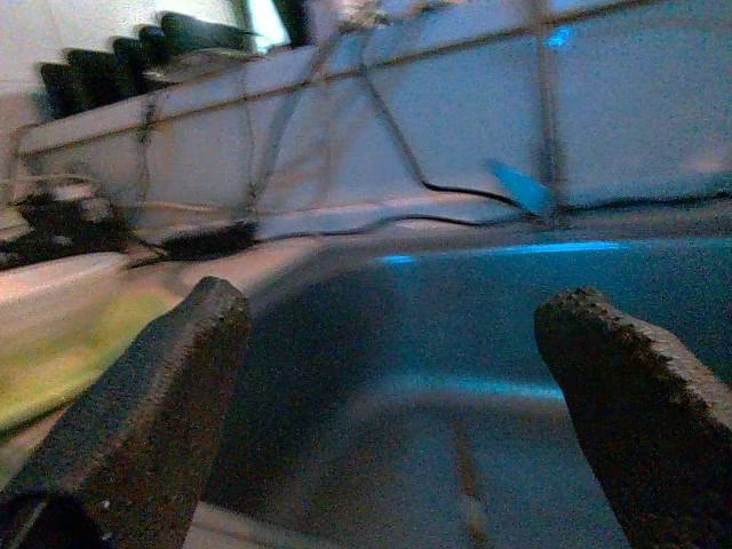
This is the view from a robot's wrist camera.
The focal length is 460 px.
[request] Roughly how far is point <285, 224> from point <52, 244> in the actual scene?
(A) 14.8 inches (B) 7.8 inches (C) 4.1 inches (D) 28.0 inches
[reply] (A) 14.8 inches
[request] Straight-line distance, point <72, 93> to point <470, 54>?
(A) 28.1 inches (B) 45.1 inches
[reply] (A) 28.1 inches
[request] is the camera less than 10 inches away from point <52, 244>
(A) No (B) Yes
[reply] (A) No
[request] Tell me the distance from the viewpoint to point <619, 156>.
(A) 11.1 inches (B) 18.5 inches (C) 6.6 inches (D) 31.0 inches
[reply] (B) 18.5 inches
